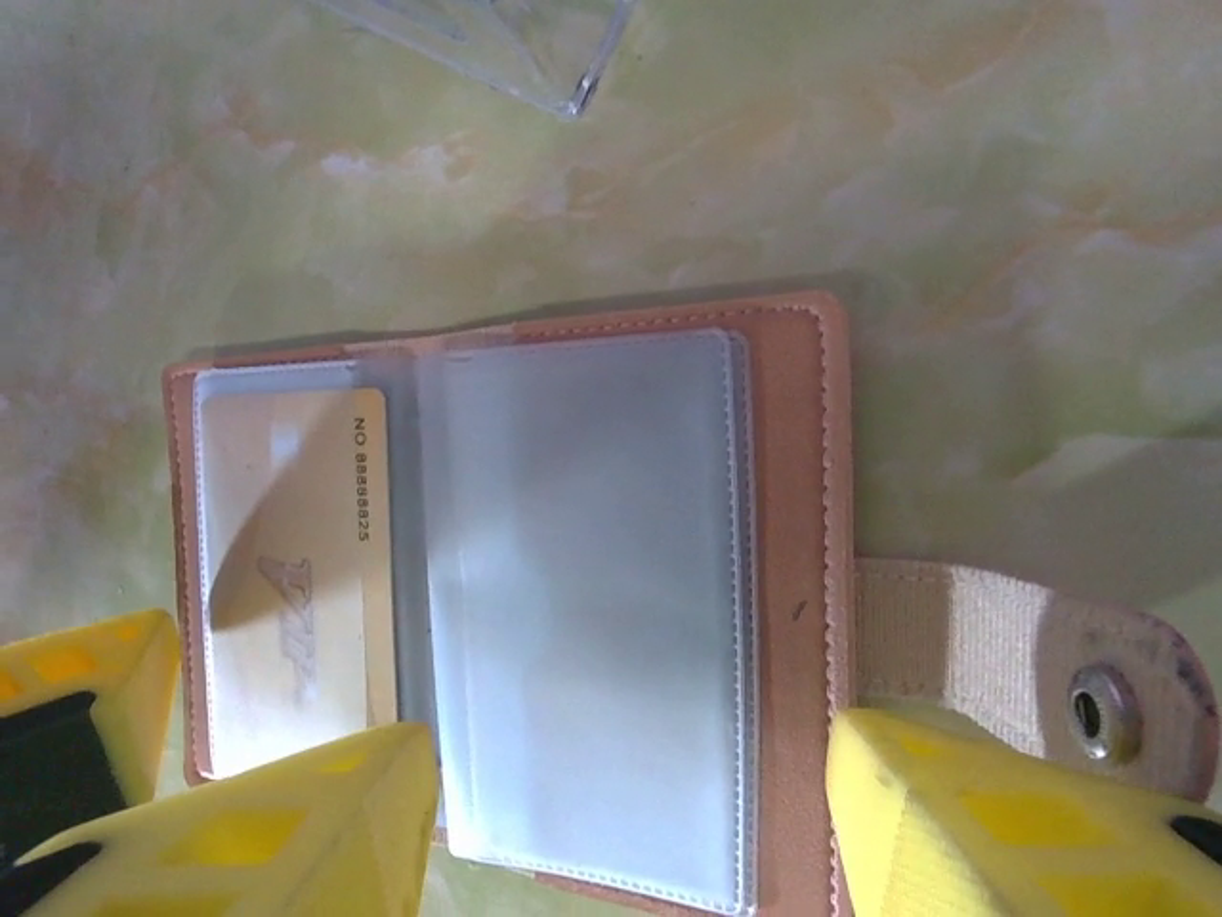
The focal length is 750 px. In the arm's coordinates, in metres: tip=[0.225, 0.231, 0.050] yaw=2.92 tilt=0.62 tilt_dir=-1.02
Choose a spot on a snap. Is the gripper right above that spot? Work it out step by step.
Snap: pixel (1104, 715)
Spot straight below the gripper: (716, 680)
Error right in the picture ≈ 0.054 m
Error up in the picture ≈ 0.000 m
Picture right, in the arm's axes = (cos(yaw), sin(yaw)) = (cos(2.92), sin(2.92)) = (-0.976, 0.220)
Picture up, in the arm's axes = (-sin(yaw), cos(yaw)) = (-0.220, -0.976)
Move = error right × picture right + error up × picture up = 0.054 × (-0.976, 0.220) + 0.000 × (-0.220, -0.976) = (-0.053, 0.012) m
Target = tip + move = (0.225, 0.231) + (-0.053, 0.012) = (0.172, 0.243) m
Distance to move = √((-0.053)² + 0.012²) = 0.054 m
Lined up (within 0.02 m)? 0.054 ≥ 0.02, so no
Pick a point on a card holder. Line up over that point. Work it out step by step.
Card holder: pixel (783, 574)
Spot straight below the gripper: (716, 680)
Error right in the picture ≈ 0.011 m
Error up in the picture ≈ 0.017 m
Picture right, in the arm's axes = (cos(yaw), sin(yaw)) = (cos(2.92), sin(2.92)) = (-0.976, 0.220)
Picture up, in the arm's axes = (-sin(yaw), cos(yaw)) = (-0.220, -0.976)
Move = error right × picture right + error up × picture up = 0.011 × (-0.976, 0.220) + 0.017 × (-0.220, -0.976) = (-0.014, -0.014) m
Target = tip + move = (0.225, 0.231) + (-0.014, -0.014) = (0.211, 0.217) m
Distance to move = √((-0.014)² + (-0.014)²) = 0.01980 m
Lined up to begin with (within 0.02 m)? 0.01980 < 0.02, so yes
